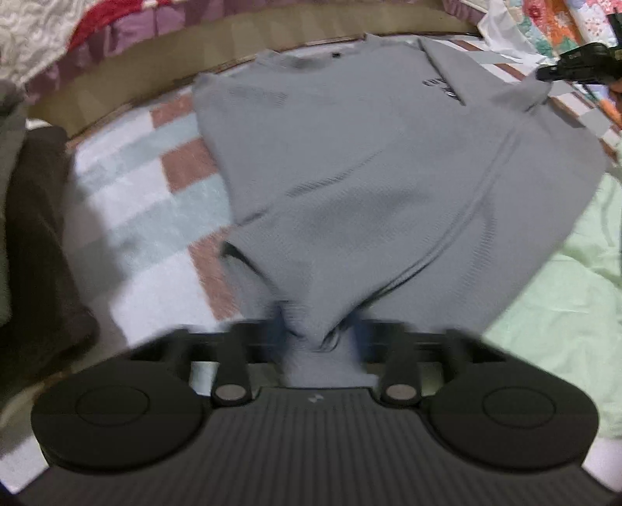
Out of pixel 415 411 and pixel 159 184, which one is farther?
pixel 159 184

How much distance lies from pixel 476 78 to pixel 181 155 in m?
0.430

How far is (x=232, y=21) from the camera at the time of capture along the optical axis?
319mm

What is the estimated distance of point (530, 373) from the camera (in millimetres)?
54

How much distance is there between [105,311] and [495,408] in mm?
262

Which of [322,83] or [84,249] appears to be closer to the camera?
[84,249]

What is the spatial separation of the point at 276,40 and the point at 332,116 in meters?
0.254

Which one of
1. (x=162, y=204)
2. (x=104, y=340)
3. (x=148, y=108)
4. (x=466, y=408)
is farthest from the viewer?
(x=148, y=108)

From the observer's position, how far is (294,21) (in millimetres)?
378

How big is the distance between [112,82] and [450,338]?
486 mm

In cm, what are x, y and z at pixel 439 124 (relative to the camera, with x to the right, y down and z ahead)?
(13.2, -12.5, 26.7)

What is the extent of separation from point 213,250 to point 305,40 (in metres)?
0.428

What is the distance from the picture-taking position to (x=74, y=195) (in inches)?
10.40

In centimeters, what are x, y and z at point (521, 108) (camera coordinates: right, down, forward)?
(28.7, -18.6, 29.0)

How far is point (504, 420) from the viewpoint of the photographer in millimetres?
42

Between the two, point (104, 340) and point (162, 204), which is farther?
point (162, 204)

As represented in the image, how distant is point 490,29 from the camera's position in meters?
0.480

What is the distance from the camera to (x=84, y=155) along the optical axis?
30.0 cm

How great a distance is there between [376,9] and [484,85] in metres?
0.280

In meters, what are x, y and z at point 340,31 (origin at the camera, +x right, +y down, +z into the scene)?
(0.050, -0.410, 0.448)

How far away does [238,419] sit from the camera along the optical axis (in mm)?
50

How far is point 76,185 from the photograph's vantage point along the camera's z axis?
0.893ft

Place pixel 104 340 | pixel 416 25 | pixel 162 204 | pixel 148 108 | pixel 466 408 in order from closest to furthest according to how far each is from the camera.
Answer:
pixel 466 408 → pixel 104 340 → pixel 162 204 → pixel 148 108 → pixel 416 25
